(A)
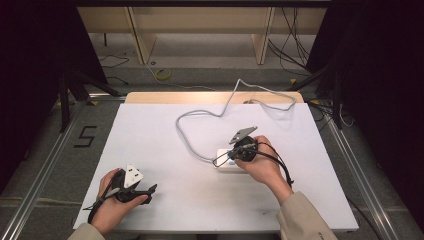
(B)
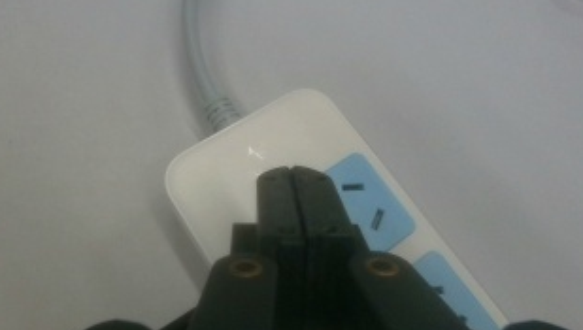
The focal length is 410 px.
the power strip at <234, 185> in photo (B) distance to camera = 13.9 cm
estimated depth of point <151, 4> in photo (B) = 19.5 cm
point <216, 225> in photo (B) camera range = 13.3 cm
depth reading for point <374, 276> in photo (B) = 7.1 cm
